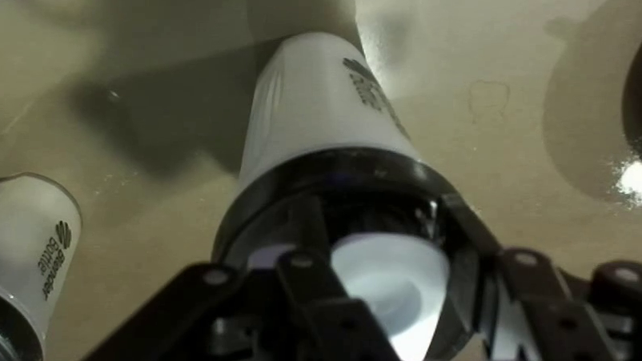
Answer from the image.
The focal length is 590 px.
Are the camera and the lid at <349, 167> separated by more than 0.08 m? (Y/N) Y
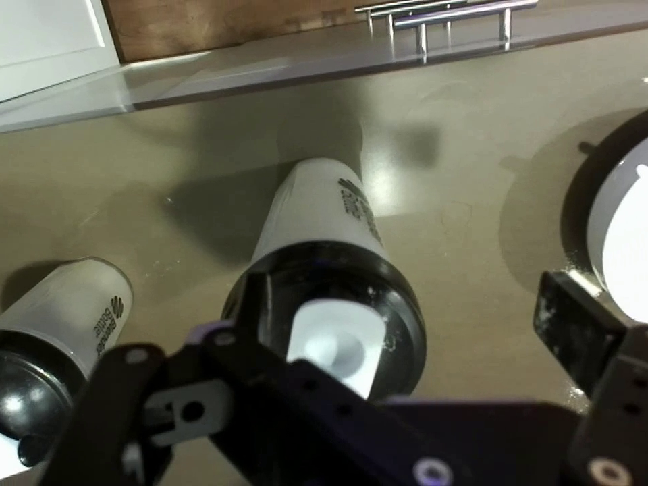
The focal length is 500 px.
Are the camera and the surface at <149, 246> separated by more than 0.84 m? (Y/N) N
